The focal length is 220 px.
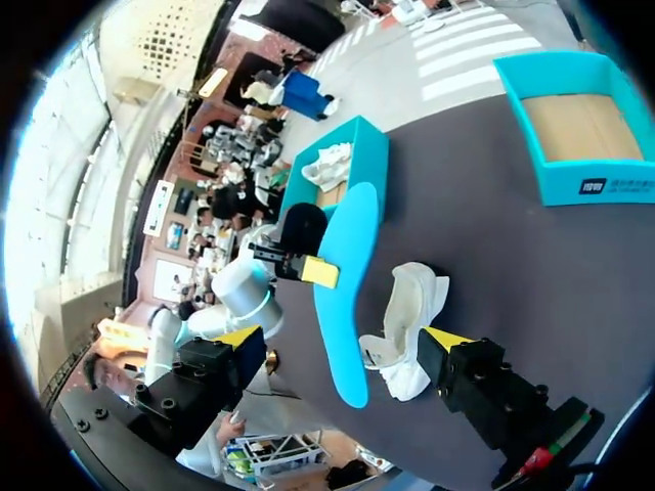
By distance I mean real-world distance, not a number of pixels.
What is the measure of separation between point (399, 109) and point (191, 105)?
6.638m

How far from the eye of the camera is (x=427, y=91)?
1.462 meters

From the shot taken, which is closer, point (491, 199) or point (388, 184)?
point (491, 199)

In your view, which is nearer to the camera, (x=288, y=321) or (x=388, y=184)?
(x=388, y=184)

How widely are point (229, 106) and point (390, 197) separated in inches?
268.73

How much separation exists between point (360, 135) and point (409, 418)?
28.57 inches

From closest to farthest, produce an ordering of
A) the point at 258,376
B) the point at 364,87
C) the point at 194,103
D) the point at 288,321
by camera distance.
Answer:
the point at 288,321
the point at 258,376
the point at 364,87
the point at 194,103

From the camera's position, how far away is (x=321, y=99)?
264.7cm

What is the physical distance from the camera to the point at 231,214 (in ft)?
6.125

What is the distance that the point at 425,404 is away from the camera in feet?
1.164

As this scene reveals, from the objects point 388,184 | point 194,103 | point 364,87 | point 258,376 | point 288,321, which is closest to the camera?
point 388,184

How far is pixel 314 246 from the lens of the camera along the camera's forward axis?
311mm

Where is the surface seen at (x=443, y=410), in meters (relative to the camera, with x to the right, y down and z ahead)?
(0.211, 0.329, 0.319)

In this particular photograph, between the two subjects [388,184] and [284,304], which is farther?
[284,304]

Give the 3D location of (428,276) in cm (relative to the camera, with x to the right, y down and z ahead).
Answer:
(15.7, 4.5, 36.8)

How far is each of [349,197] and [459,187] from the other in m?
0.322

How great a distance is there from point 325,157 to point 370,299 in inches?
18.71

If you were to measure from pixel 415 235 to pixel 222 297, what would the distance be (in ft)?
1.456

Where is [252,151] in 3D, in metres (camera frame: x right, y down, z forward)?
(-1.930, -2.155, 4.011)

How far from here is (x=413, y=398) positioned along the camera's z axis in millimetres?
379

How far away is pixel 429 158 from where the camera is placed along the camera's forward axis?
1.617 feet

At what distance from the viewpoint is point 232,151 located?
3.927m

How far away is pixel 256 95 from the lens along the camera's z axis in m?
3.697
